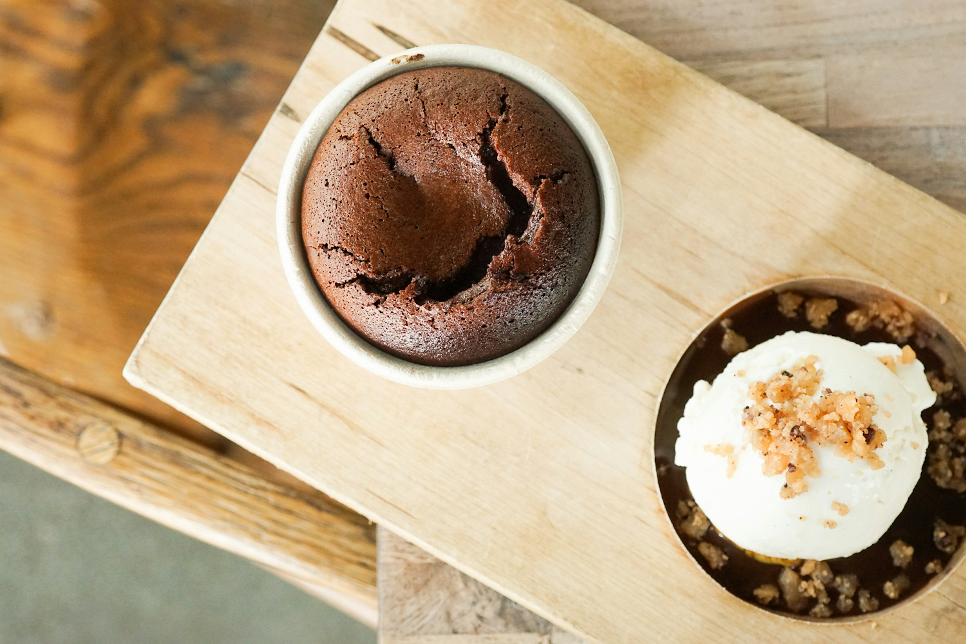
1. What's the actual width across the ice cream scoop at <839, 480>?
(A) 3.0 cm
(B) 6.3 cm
(B)
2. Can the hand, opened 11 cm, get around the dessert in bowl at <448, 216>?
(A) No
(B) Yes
(B)
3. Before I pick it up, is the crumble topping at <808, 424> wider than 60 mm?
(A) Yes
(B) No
(B)
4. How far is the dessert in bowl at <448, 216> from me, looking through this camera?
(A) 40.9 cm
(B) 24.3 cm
(B)
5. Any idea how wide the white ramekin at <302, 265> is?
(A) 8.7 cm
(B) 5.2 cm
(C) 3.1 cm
(A)
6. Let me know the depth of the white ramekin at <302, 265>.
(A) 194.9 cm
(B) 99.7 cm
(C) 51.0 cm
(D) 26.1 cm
(D)
